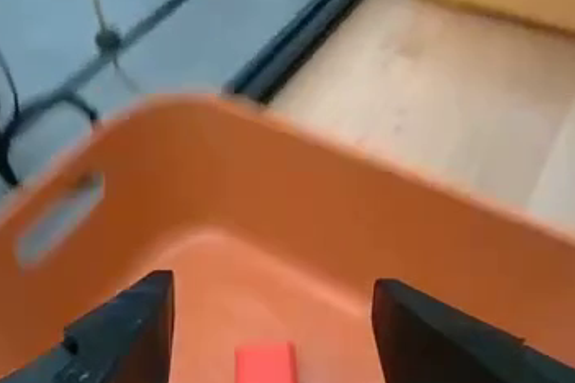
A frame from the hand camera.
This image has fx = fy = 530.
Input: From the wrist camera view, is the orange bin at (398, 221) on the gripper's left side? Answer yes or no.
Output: no
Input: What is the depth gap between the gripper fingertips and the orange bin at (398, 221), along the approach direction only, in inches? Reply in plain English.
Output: The axial distance from the jaws to the orange bin at (398, 221) is 4 inches.
